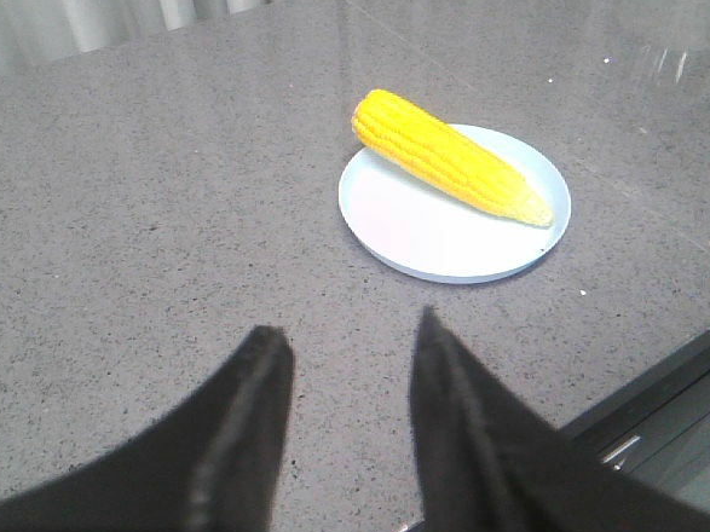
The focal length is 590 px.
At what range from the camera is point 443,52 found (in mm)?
658

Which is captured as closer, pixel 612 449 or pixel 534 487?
pixel 534 487

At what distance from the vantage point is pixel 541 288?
0.424m

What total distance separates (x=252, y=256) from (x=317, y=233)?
54mm

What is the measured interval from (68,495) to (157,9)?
0.757 metres

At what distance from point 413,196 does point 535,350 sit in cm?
16.4

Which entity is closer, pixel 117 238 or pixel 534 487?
pixel 534 487

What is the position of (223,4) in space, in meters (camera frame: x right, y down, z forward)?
(-0.172, -0.341, 0.758)

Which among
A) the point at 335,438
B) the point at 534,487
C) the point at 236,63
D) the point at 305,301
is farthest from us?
the point at 236,63

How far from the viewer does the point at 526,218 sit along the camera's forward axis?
457mm

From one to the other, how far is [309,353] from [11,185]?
12.95 inches

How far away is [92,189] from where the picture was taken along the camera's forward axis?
51.7cm

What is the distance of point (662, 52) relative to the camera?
2.091 feet

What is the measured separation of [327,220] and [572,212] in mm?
197

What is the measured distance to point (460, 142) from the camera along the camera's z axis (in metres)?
0.463

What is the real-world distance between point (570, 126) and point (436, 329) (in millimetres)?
497

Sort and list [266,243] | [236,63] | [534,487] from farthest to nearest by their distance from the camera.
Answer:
1. [236,63]
2. [266,243]
3. [534,487]

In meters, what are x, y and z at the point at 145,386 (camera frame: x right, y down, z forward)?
(-0.133, 0.076, 0.384)

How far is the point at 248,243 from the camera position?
465 mm

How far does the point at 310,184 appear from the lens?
0.510 meters

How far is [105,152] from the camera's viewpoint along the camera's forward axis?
1.814ft

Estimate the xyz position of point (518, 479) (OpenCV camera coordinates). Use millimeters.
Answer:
(19, 25, 73)

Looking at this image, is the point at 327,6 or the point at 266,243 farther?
the point at 327,6
